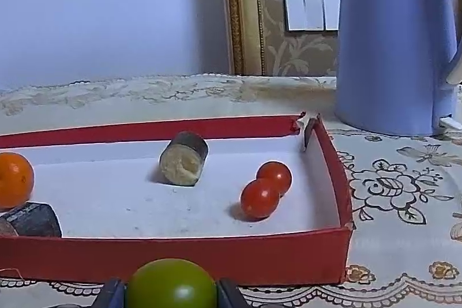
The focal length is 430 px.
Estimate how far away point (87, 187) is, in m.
0.366
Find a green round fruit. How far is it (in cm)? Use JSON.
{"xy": [169, 295], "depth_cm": 13.2}
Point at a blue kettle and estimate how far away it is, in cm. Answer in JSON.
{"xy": [403, 64], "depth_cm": 38.4}
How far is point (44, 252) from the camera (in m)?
0.236
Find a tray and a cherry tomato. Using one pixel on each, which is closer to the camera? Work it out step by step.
Tray: pixel (121, 217), depth ≈ 31.4 cm
Cherry tomato: pixel (262, 194), depth ≈ 28.3 cm
Depths: 28.3 < 31.4
Answer: cherry tomato
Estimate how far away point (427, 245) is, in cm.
23.7
